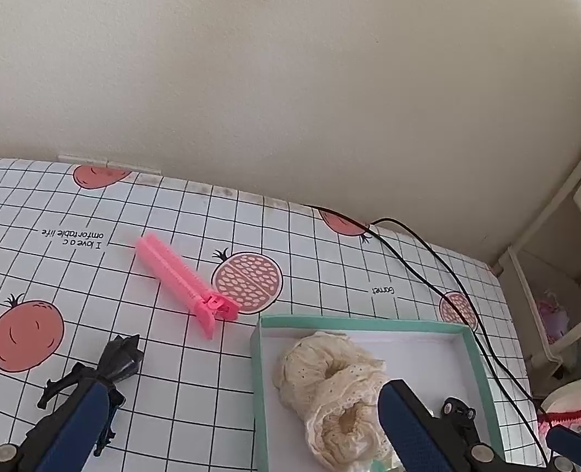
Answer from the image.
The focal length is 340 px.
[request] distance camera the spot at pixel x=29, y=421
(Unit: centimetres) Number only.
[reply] 15.2
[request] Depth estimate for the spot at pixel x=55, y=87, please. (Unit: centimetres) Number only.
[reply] 33.5
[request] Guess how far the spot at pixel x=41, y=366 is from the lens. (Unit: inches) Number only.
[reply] 7.2
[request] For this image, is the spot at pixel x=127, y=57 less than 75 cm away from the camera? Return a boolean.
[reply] True
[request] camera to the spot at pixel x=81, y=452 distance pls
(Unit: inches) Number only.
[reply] 2.5
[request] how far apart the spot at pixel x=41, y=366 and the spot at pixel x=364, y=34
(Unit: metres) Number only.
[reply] 0.443
